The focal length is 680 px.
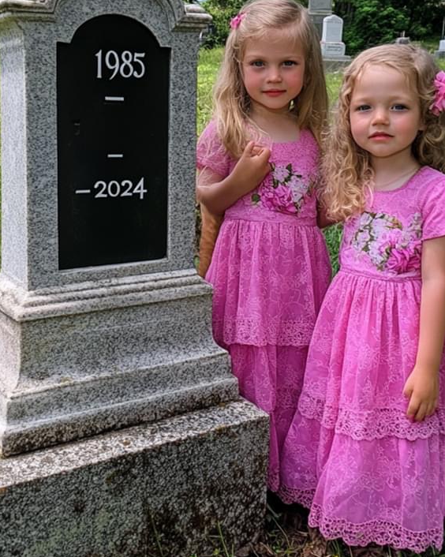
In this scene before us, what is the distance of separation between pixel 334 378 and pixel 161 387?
52 centimetres

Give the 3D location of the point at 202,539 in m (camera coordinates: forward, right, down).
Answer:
(2.15, -0.06, 0.77)

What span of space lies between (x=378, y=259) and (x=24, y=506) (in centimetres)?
114

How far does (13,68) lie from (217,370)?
1094 millimetres

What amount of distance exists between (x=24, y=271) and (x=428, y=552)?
1.49 metres

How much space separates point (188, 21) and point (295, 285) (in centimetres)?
92

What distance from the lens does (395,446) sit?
2010 millimetres

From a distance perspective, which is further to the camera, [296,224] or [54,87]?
[296,224]

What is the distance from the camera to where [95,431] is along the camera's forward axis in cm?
201

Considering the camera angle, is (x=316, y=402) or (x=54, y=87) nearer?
(x=54, y=87)

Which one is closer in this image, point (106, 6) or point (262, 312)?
point (106, 6)

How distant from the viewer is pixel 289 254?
7.42 ft

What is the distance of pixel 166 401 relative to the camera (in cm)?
212

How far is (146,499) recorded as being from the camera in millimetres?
2019

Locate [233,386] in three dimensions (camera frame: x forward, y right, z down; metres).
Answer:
(2.23, 0.04, 0.34)

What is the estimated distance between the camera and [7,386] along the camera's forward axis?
6.29 feet

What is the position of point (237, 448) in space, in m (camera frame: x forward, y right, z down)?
(2.13, 0.05, 0.51)

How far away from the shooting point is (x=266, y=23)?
82.0 inches

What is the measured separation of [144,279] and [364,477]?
866 millimetres

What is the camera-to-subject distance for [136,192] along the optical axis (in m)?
2.05

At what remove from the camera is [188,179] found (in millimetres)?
2128
